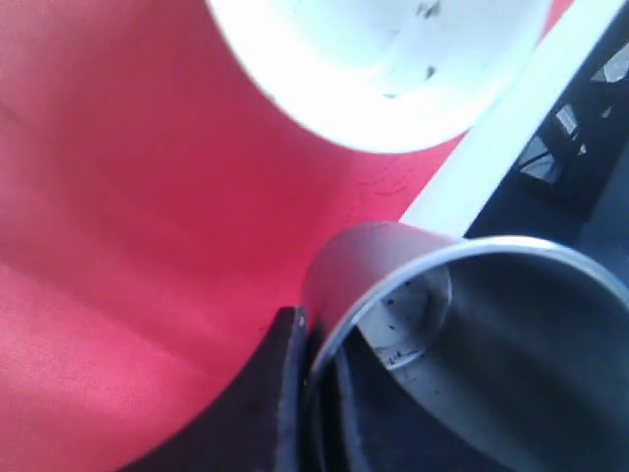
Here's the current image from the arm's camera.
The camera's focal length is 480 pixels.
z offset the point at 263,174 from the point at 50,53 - 1.5 inches
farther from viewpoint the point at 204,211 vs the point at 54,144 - The point at 204,211
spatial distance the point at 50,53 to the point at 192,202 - 2.6 inches
